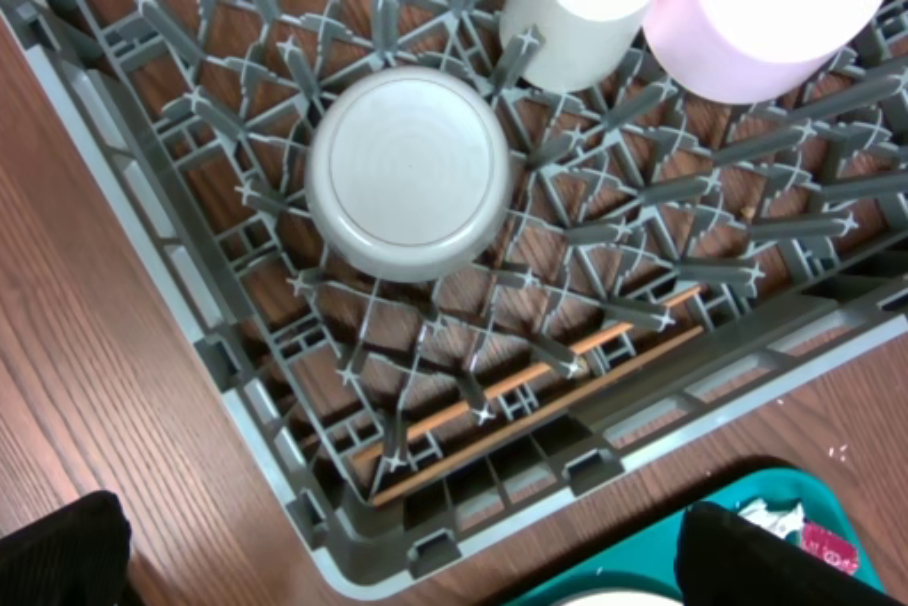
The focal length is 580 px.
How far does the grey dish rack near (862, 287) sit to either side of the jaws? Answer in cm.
26.7cm right
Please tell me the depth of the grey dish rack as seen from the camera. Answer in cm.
33.3cm
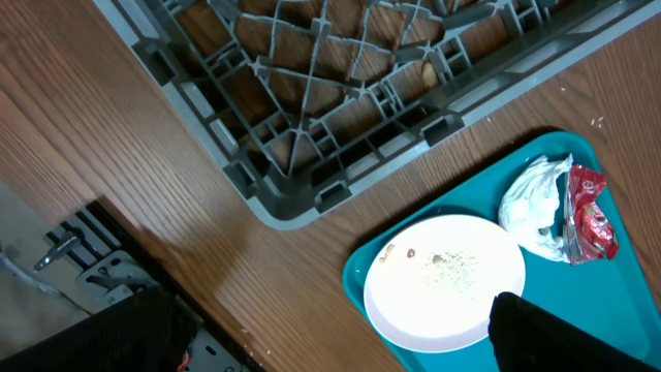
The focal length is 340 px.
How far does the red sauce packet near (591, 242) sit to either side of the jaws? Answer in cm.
29.5cm right
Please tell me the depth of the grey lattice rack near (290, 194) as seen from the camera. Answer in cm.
29.7cm
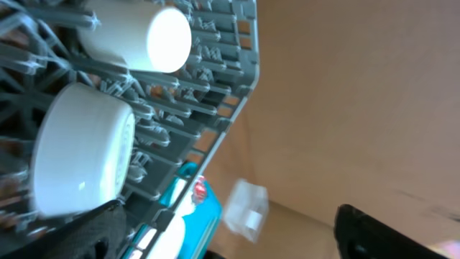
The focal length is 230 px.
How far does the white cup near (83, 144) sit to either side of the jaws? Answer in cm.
11.4cm left
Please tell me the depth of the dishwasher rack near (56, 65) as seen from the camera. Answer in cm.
22.5cm
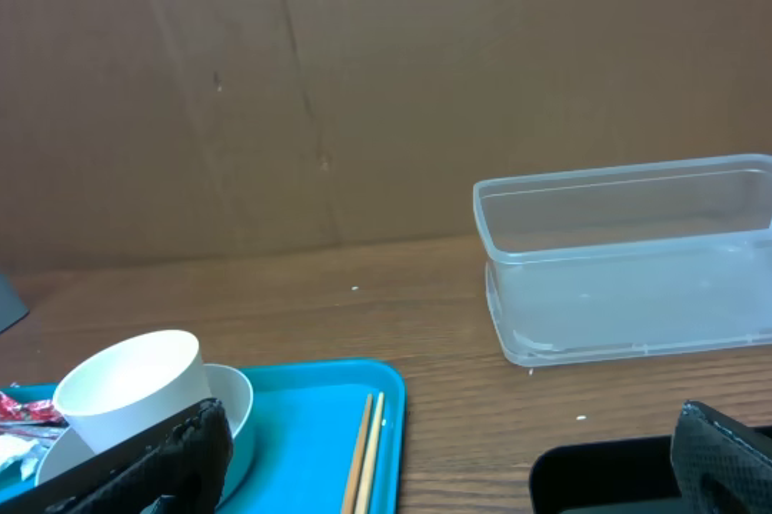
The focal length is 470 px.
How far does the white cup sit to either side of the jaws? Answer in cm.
21.0cm left
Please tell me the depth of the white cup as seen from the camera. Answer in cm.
27.9cm
